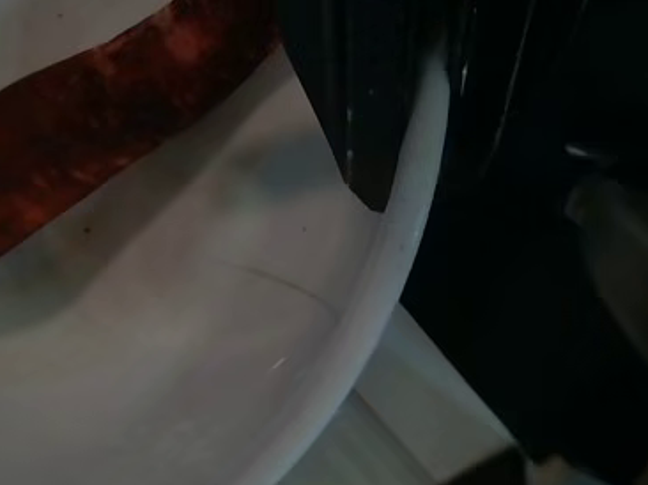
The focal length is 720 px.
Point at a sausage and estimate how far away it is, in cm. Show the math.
Position in the image: (18, 188)
Edge pixels: (14, 82), (86, 197)
Apparent size = √((86 − 14)² + (197 − 82)²) = 136 px
Actual size ≈ 2.5 cm
Distance = focal length × actual size / apparent size = 720 × 2.5 / 136 = 13.2 cm
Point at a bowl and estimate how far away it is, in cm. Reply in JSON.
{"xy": [123, 376], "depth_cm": 14.2}
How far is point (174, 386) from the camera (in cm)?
13.4
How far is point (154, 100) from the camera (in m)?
0.126
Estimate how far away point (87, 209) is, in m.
0.155
